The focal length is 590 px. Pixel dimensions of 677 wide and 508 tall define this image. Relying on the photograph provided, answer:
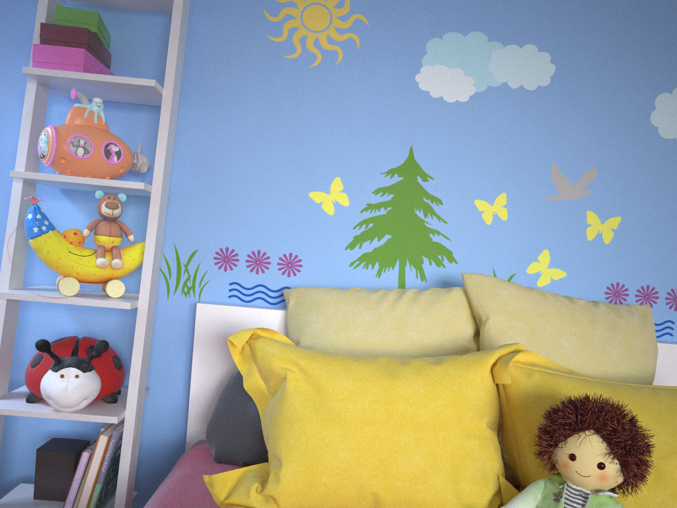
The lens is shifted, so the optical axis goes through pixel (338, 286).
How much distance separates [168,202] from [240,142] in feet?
0.92

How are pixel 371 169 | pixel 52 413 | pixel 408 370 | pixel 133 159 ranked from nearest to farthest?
pixel 408 370, pixel 52 413, pixel 133 159, pixel 371 169

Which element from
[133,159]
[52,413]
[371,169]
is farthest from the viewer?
[371,169]

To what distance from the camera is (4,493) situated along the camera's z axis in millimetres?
1801

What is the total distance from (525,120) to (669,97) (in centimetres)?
45

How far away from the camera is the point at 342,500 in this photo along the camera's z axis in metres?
1.12

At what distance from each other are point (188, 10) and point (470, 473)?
57.0 inches

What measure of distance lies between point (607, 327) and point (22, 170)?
1.60 m

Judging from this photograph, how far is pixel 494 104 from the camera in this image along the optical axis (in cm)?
178

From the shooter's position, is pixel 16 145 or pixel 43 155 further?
pixel 16 145

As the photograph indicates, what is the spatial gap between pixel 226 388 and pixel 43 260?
0.57m

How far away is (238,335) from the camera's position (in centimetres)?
133

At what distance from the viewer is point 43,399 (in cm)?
155

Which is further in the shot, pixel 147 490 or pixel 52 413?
pixel 147 490

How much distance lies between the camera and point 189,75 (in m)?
1.75

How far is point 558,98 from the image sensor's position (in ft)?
5.87

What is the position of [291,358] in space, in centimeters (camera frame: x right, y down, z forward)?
(-10, 15, 125)

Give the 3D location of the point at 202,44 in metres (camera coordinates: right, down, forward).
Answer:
(-0.40, -0.72, 1.74)

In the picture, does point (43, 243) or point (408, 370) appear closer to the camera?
point (408, 370)

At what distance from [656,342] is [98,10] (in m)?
1.86

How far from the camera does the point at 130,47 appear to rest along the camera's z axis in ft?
5.70

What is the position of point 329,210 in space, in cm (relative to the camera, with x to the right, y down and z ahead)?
(-3, -23, 179)

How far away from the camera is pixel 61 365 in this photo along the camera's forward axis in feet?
4.68
